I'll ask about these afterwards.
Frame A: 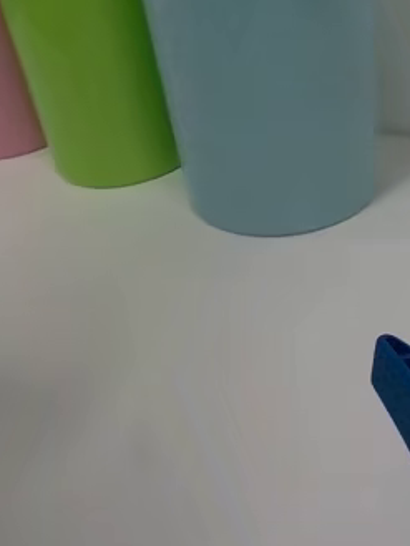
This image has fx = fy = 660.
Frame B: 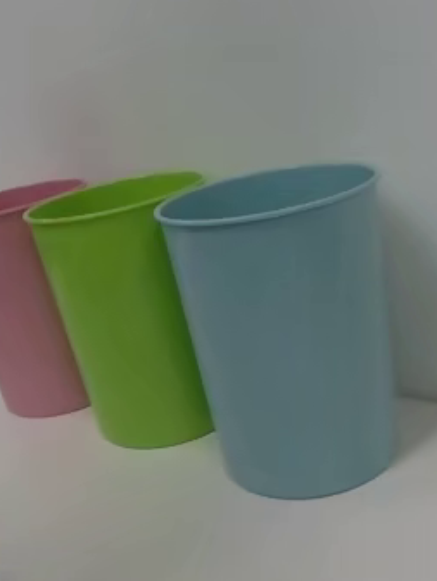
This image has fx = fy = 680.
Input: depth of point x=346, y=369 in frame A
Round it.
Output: 15 inches
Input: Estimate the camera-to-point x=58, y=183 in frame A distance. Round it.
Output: 23 inches
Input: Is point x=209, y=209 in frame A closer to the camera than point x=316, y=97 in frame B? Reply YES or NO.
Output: YES
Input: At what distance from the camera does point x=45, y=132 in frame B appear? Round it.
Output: 31 inches
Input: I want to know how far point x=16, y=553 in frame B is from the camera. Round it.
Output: 20 inches
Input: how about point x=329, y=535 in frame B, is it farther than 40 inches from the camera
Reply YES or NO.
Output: NO
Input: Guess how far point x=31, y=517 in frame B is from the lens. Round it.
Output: 22 inches
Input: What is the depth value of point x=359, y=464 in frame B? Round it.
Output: 20 inches
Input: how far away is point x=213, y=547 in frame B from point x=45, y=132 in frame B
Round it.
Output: 21 inches
